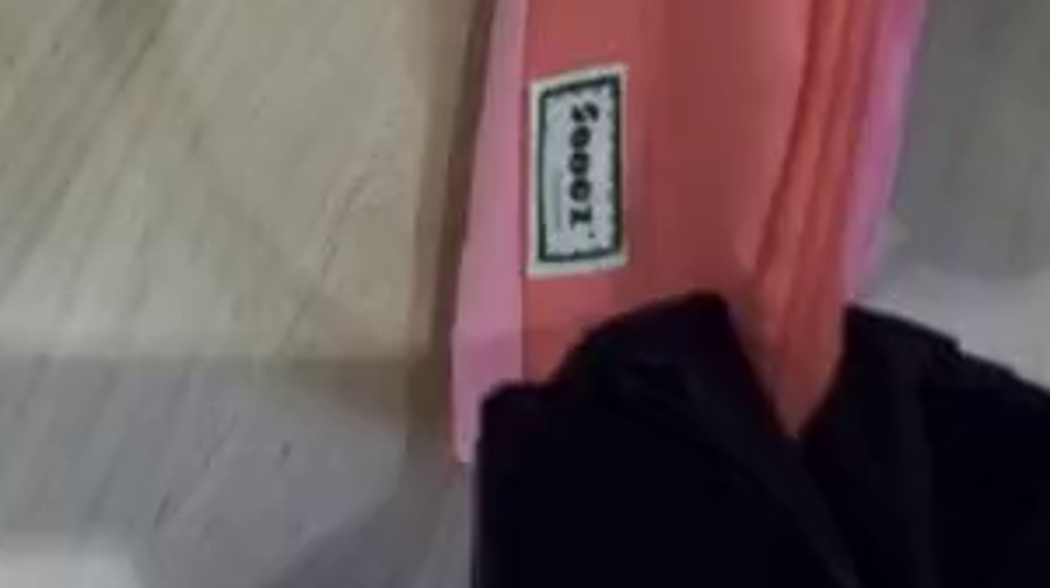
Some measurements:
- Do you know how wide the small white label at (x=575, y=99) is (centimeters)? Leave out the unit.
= 1.6
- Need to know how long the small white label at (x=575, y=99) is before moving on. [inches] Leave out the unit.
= 1.3
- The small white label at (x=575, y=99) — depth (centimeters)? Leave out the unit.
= 21.9
